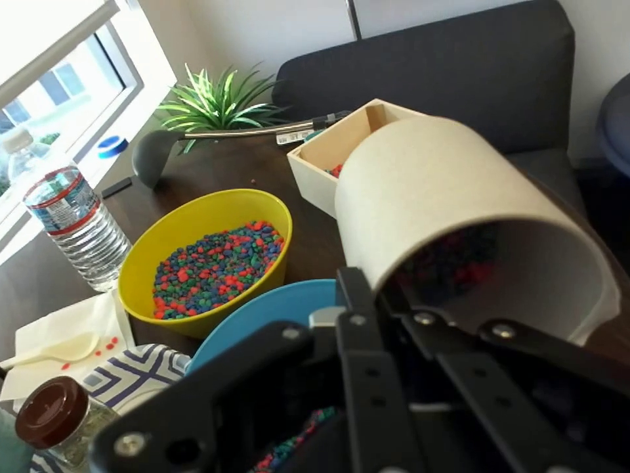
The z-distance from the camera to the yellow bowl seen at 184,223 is 52 cm.
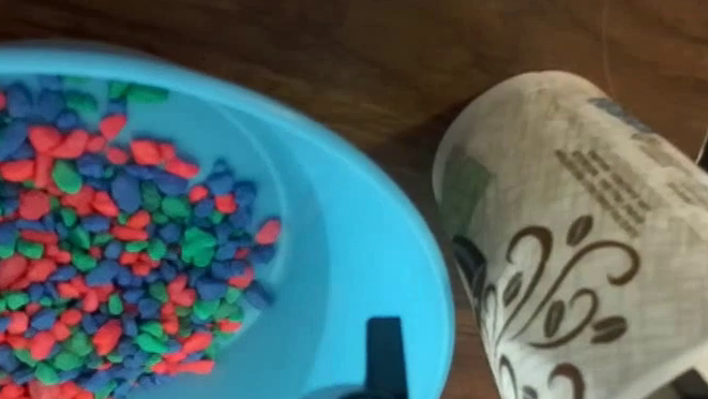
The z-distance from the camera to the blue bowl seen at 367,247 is 19 cm.
